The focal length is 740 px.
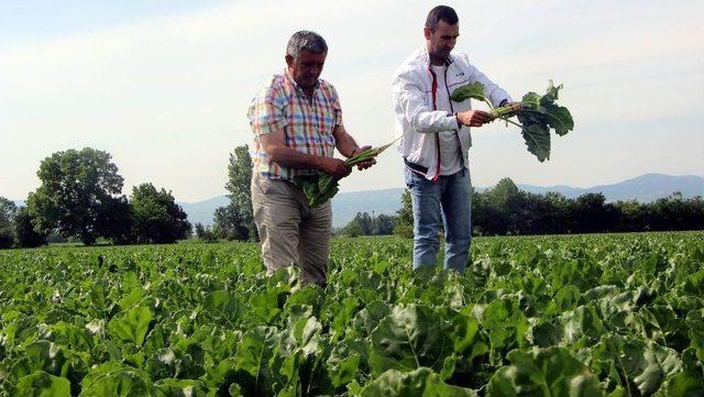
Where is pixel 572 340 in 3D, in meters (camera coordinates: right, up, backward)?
(0.63, -0.41, -2.13)

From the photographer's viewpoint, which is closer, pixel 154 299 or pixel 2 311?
pixel 154 299

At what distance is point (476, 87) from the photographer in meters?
5.64

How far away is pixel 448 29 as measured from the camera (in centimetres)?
541

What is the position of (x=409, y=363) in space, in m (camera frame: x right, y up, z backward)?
(0.14, -0.41, -1.84)

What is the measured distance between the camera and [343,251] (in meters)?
22.2

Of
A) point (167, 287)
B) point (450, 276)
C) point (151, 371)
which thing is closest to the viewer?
point (151, 371)

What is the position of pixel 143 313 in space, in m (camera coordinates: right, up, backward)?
(-0.79, -0.44, -2.83)

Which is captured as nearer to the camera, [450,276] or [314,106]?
[450,276]

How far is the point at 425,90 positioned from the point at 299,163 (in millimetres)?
1219

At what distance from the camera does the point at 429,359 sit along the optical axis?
6.15 ft

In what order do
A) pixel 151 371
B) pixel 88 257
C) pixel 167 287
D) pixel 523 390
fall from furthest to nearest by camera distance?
pixel 88 257, pixel 167 287, pixel 151 371, pixel 523 390

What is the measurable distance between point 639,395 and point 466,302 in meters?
1.46

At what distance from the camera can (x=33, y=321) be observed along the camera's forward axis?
3.28 metres

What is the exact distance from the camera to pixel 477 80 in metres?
5.84

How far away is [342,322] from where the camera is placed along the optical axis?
9.61ft

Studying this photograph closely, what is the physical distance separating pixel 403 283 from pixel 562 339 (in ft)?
7.56

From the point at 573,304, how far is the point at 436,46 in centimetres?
305

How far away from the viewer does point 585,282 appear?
3.82 meters

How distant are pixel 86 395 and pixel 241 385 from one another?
44 cm

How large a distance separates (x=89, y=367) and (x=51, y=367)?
0.26 m

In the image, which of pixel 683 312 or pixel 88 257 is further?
pixel 88 257

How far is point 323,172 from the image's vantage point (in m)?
5.27
